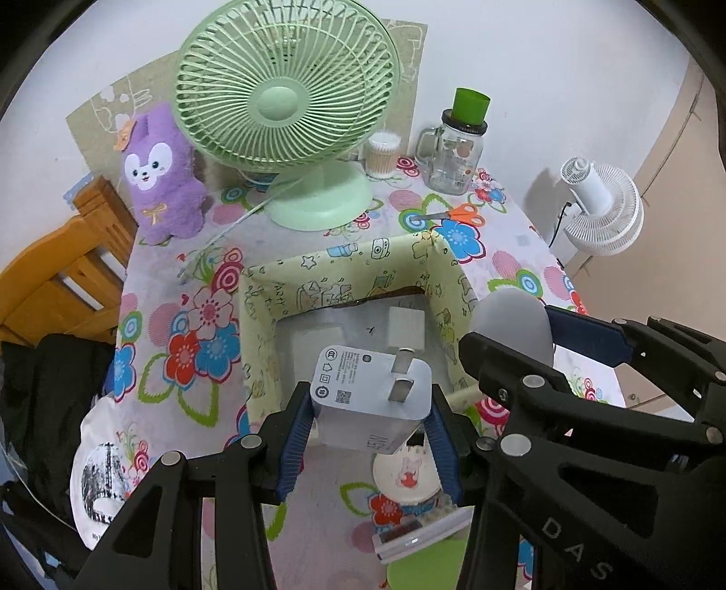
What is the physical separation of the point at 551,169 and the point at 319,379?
0.894m

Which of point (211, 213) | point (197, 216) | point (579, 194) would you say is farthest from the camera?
point (579, 194)

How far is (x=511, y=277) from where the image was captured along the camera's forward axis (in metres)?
0.359

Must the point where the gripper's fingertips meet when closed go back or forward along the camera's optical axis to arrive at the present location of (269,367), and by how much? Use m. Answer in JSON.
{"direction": "forward", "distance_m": 0.096}

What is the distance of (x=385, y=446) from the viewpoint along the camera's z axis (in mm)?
117

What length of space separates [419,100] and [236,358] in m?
0.509

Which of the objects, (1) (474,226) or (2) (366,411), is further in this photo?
(1) (474,226)

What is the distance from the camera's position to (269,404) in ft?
0.660

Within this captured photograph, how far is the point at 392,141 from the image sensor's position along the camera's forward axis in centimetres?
38.5

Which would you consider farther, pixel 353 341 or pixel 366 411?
pixel 353 341

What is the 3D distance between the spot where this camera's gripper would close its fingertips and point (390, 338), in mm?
147

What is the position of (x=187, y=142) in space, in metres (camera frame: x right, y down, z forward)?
(-0.252, -0.246, 0.276)

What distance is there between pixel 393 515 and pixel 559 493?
0.256 m

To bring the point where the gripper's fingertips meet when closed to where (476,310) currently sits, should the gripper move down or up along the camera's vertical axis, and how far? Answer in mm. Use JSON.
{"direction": "up", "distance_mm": 38}

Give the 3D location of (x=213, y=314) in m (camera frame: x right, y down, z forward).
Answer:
(-0.192, -0.003, 0.313)

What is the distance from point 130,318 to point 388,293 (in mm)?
373

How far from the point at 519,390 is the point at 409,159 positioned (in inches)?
20.90

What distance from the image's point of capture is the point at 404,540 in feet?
0.594

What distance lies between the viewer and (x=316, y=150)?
0.239m

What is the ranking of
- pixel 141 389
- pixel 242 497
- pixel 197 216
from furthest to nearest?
pixel 197 216 → pixel 141 389 → pixel 242 497

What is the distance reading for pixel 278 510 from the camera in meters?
0.220

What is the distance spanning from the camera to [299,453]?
0.084 m

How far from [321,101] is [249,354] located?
215mm

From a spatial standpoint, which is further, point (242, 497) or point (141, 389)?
point (141, 389)

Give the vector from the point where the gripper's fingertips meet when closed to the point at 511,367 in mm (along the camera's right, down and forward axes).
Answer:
(50, -17, -45)

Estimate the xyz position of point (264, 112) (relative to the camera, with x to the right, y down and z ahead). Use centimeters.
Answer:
(-8.5, -17.1, 17.6)

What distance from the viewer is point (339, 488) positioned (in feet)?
0.776
